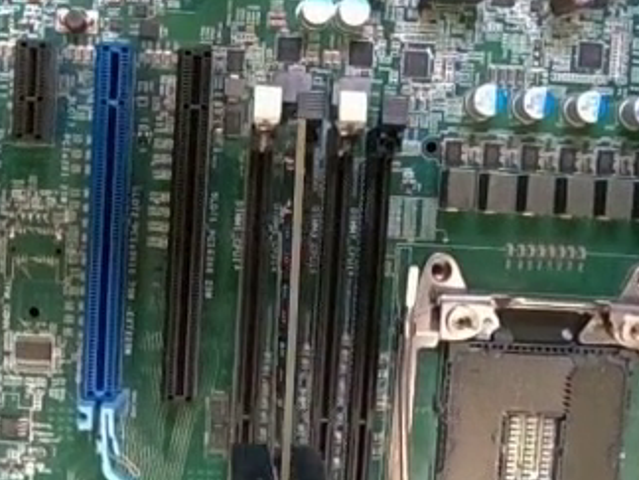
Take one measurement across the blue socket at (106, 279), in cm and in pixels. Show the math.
Real span ≈ 10.7 cm
Opposite edges: (106, 44), (106, 479)
Apparent span = 479 − 44 = 435 px
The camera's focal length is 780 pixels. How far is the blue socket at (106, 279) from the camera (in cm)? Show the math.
Distance from the camera = focal length × real span / apparent span = 780 × 10.7 / 435 = 19.2 cm
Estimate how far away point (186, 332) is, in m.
0.197
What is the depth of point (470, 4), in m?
0.201
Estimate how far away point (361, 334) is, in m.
0.204
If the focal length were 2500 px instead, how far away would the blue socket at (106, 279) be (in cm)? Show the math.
Distance from the camera = focal length × real span / apparent span = 2500 × 10.7 / 435 = 61.5 cm
